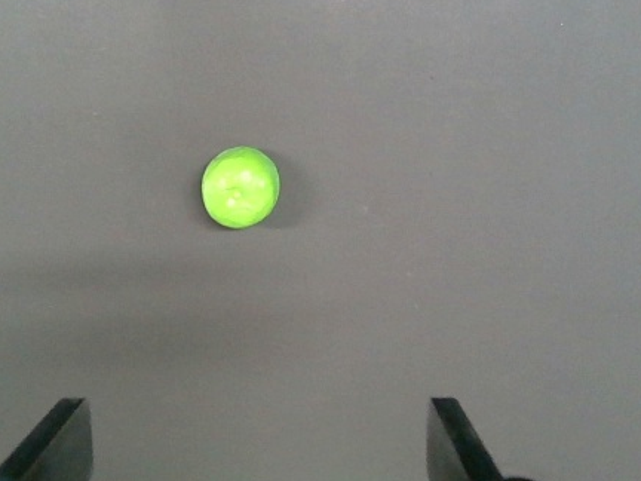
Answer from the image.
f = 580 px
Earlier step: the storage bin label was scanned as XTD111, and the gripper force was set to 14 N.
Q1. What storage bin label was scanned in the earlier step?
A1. The scanned storage bin label was XTD111.

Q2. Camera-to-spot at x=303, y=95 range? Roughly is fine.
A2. About 57 centimeters.

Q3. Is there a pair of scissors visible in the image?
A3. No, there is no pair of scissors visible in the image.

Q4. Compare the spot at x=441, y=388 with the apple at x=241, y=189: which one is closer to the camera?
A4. The apple at x=241, y=189.

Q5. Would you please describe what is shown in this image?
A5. The image shows a bright green, rounded object resembling an apple on a plain grey surface, with two dark gripper fingers visible at the lower edge.

